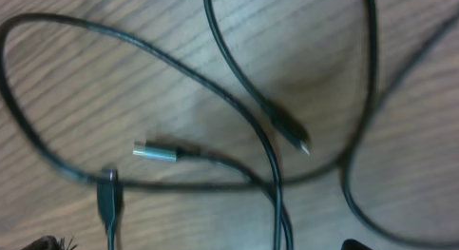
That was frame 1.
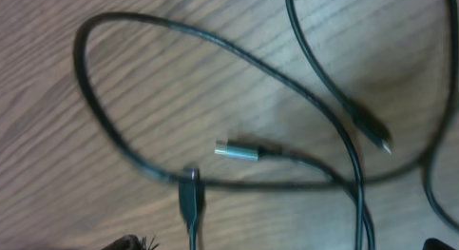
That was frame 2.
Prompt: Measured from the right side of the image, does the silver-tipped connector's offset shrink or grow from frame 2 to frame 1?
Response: grow

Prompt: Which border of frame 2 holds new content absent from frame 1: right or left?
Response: left

